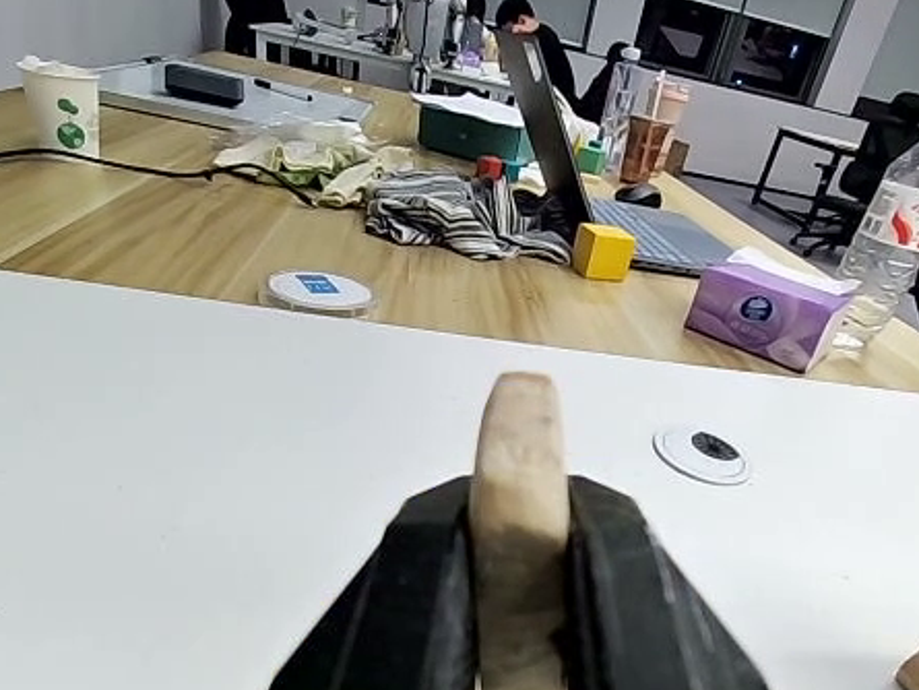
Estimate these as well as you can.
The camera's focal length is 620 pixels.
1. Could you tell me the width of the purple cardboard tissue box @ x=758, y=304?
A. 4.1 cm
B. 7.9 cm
B. 7.9 cm
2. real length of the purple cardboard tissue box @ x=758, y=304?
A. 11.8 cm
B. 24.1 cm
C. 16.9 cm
A. 11.8 cm
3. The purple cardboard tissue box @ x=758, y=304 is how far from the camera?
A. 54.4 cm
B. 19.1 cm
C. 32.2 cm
A. 54.4 cm
